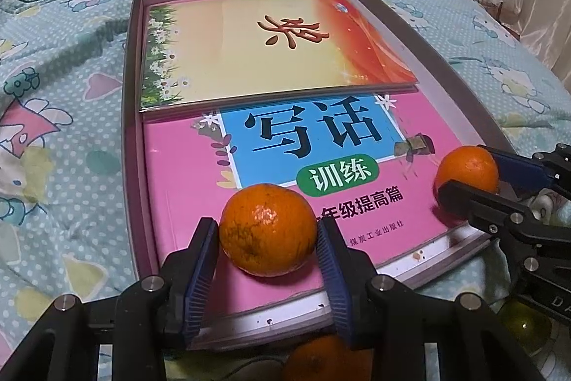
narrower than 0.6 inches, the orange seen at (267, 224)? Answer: no
